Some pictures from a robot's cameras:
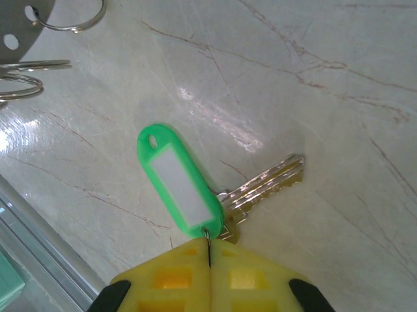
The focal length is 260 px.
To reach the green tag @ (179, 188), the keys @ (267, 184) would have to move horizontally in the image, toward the left.
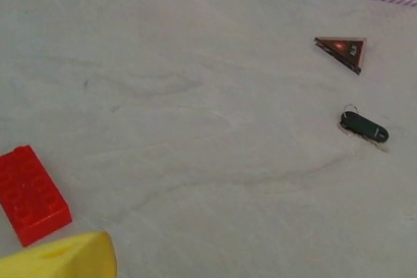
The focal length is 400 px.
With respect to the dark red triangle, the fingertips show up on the left side of the frame.
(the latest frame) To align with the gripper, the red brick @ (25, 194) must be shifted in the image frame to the right.
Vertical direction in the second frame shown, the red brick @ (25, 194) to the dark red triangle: up.
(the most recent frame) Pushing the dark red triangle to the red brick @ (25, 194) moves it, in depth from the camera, closer
